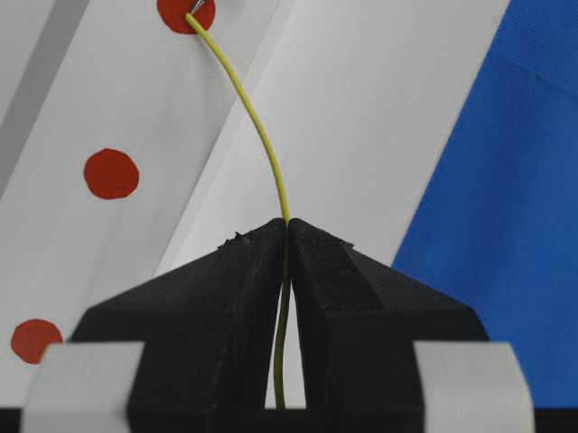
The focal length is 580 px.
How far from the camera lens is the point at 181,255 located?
0.214m

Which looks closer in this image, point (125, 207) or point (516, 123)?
point (125, 207)

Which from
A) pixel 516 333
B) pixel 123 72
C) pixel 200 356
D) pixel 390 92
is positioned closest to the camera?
pixel 200 356

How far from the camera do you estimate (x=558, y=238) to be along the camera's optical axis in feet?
0.834

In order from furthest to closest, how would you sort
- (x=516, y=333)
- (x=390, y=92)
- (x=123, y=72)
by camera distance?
(x=516, y=333), (x=390, y=92), (x=123, y=72)

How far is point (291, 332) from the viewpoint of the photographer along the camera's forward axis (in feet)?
0.734

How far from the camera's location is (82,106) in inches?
7.28

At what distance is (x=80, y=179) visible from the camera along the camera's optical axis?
0.187 meters

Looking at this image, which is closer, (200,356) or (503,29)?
(200,356)

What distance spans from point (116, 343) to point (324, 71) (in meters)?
0.159

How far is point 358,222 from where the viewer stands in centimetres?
22.3

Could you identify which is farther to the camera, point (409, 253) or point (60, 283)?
point (409, 253)

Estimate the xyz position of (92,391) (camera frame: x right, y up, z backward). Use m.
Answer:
(-0.021, -0.020, -0.064)

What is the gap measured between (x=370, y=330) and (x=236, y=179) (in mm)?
144

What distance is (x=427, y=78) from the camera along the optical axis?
218 millimetres

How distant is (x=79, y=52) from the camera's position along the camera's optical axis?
183 millimetres

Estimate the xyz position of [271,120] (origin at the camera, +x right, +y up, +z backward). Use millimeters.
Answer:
(-3, 34, -209)

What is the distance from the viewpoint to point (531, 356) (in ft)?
0.848

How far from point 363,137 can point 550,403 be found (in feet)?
0.509

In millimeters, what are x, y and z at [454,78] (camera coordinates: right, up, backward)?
(68, 51, -220)

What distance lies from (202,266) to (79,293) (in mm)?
104

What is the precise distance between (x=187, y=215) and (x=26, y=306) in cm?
6.1

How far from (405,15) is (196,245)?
0.115 meters
